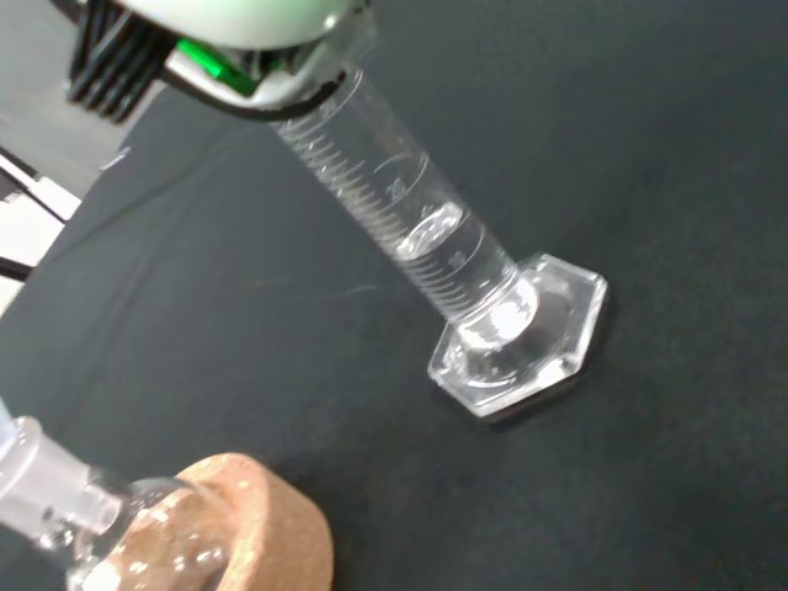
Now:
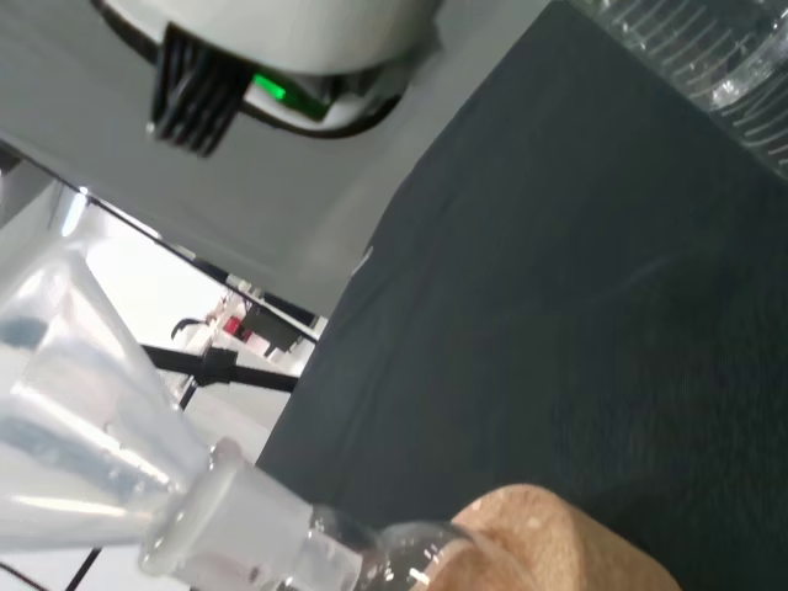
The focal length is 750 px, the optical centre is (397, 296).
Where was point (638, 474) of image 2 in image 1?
[320, 447]
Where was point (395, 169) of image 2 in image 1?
hidden
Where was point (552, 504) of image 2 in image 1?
[258, 472]
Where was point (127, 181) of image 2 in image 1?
out of view
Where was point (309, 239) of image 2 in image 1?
[53, 93]
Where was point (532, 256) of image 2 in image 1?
[283, 236]
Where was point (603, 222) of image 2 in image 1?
[341, 231]
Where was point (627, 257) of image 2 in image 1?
[350, 272]
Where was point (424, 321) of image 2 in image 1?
[178, 259]
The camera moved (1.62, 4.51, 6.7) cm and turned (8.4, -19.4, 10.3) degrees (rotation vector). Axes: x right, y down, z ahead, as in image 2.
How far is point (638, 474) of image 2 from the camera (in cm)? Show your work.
In image 1: (320, 447)
Lens distortion: small
Without the rotation = (320, 447) rotated by (-8.4, 19.4, -10.3) degrees = (620, 561)
Parallax in y = 561 - 474 = 87 px
Pixels from centre = 561 - 296 = 265 px
Depth = (focal length * move down - pixels from centre * move ahead) / parallax = (750 * 4.51 - 265 * 6.7) / 87 = (3382.5 - 1775.5) / 87 = 1607 / 87 = 18.5 cm
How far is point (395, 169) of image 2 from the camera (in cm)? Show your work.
In image 1: hidden, so can't triangulate
Estimated depth ~ 178.4 cm
